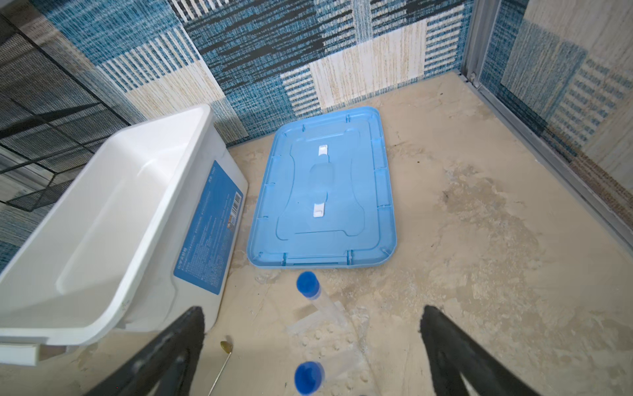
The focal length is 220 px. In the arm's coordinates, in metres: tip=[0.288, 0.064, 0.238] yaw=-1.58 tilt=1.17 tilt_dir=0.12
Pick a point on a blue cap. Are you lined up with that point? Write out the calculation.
Blue cap: at (308, 374)
Spot straight below the gripper: (368, 363)
Error right in the picture ~ -0.022 m
Error up in the picture ~ -0.014 m
Picture right, in the arm's axes = (cos(yaw), sin(yaw)) = (cos(-1.58), sin(-1.58)) = (-0.009, -1.000)
Picture up, in the arm's axes = (-sin(yaw), cos(yaw)) = (1.000, -0.009)
Move = error right * picture right + error up * picture up = -0.022 * (-0.009, -1.000) + (-0.014) * (1.000, -0.009) = (-0.014, 0.022) m
Goal = tip + move = (0.288, 0.064) + (-0.014, 0.022) = (0.274, 0.086) m
Distance to move = sqrt((-0.014)**2 + 0.022**2) = 0.026 m
Lined up (within 0.02 m)? 0.026 >= 0.02, so no
